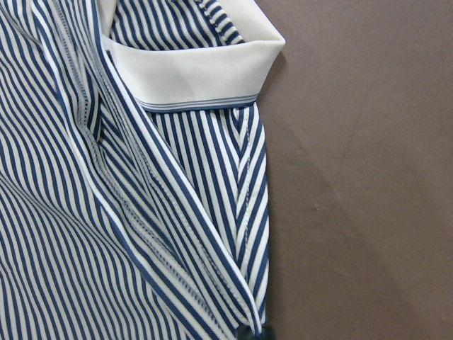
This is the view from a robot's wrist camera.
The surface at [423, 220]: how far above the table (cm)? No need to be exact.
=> It's 0 cm up.
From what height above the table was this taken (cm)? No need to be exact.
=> The camera is at 20 cm.
